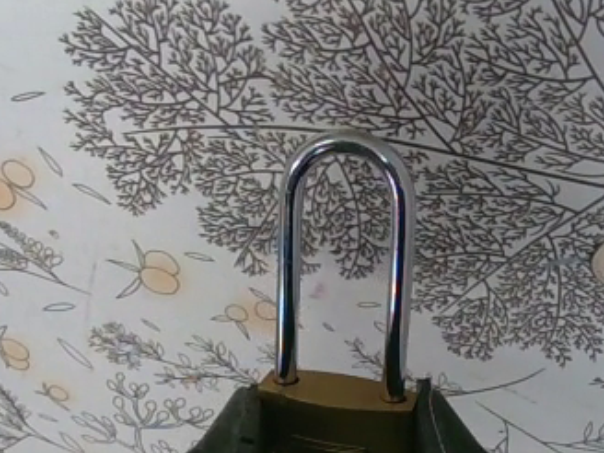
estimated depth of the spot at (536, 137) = 149 millimetres
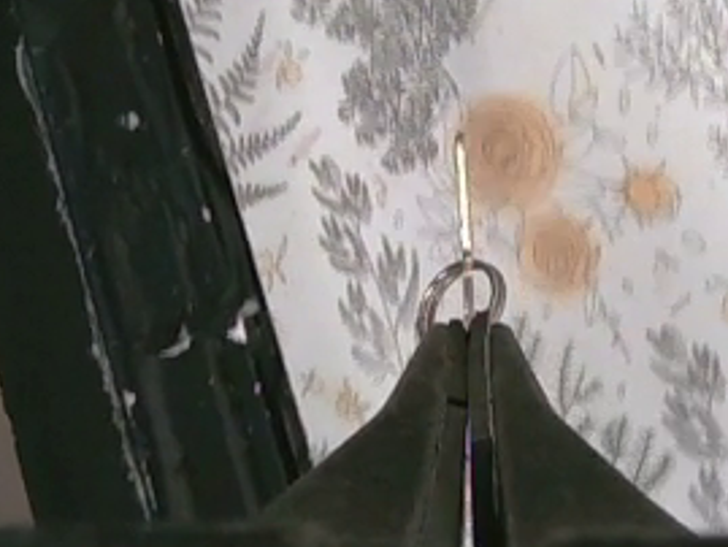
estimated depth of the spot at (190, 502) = 434 millimetres
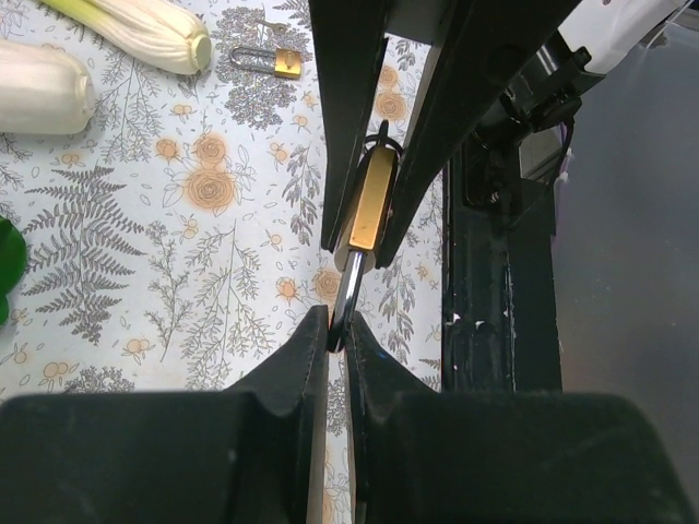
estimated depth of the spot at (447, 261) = 437 millimetres
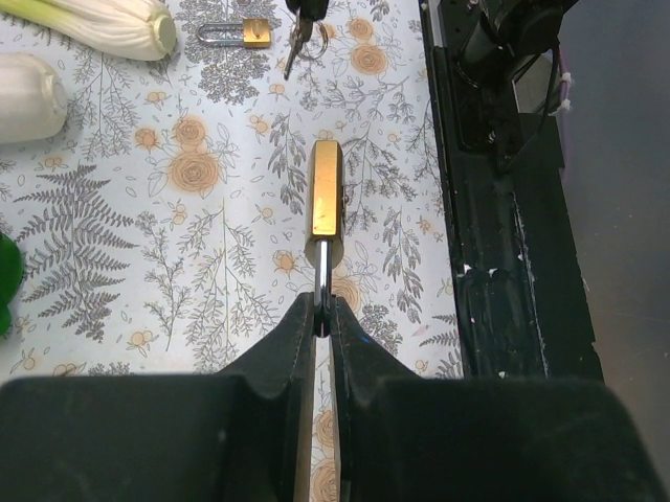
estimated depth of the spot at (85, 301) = 327 millimetres
